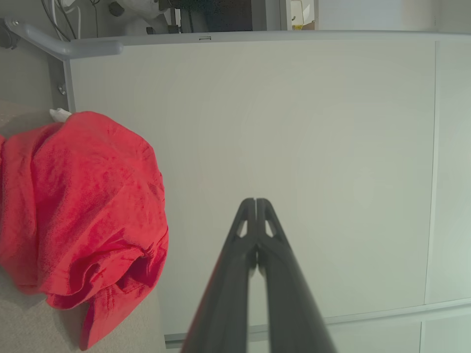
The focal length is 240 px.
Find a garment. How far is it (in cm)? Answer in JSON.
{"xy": [78, 211], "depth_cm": 19.6}
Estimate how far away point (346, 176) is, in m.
0.77
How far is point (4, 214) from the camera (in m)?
0.16
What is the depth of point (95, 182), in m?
0.21
